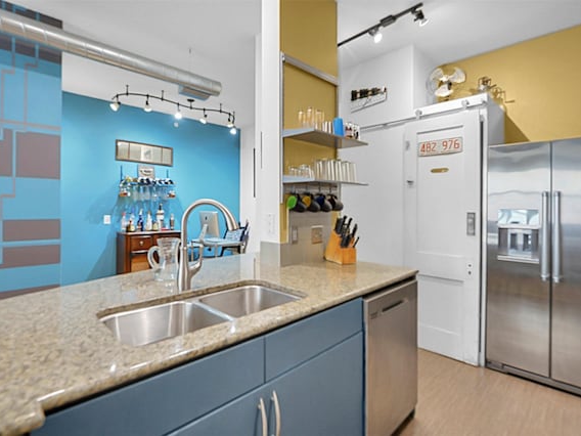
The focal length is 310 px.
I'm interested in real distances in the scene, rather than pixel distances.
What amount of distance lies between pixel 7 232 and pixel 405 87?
392 centimetres

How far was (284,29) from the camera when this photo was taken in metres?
2.07

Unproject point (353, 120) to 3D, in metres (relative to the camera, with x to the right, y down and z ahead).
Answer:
(0.72, -1.13, 3.59)

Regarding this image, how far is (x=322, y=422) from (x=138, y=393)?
86 centimetres

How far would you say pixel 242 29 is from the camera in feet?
9.64

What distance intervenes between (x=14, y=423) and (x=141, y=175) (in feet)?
17.1

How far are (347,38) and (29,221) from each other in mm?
3434

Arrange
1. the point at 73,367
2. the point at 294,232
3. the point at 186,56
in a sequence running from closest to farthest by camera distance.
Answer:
the point at 73,367
the point at 294,232
the point at 186,56

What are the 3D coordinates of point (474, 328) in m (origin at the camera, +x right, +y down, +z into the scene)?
(1.55, 0.93, 2.69)

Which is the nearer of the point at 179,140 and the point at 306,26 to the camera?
the point at 306,26

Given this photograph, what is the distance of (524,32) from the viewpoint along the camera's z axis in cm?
299

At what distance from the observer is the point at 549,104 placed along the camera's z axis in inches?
120

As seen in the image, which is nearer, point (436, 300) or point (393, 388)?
point (393, 388)

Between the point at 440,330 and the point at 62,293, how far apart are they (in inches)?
115

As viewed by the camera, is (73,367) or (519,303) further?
(519,303)

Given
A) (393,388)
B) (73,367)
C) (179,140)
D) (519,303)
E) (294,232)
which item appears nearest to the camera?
(73,367)

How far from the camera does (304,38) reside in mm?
2227

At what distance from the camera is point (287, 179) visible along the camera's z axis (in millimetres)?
1958

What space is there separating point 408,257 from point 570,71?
2235mm

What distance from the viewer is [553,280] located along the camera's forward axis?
7.71 feet

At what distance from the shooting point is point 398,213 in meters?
3.16

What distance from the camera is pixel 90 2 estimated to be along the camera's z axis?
2.55 meters

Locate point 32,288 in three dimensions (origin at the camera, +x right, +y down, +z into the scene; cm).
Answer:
(-235, 64, 271)
